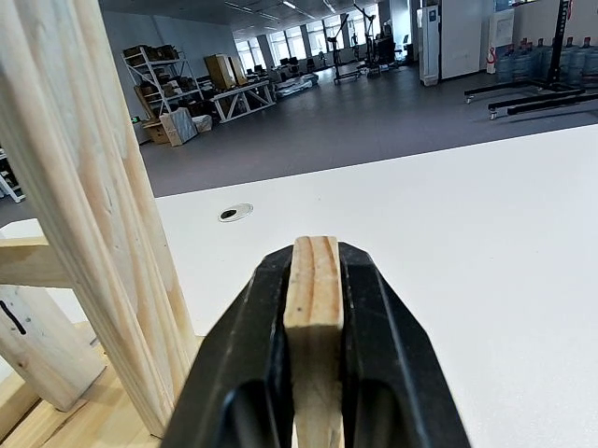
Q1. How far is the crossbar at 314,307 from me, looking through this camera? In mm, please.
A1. Around 63 millimeters

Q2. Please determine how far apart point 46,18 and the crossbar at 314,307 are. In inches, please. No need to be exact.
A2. Around 5 inches

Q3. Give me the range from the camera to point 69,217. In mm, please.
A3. Around 93 millimeters

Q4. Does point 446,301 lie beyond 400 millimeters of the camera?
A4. No

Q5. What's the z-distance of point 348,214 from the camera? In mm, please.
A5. Around 383 millimeters

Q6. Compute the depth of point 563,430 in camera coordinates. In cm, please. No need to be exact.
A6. Around 15 centimeters

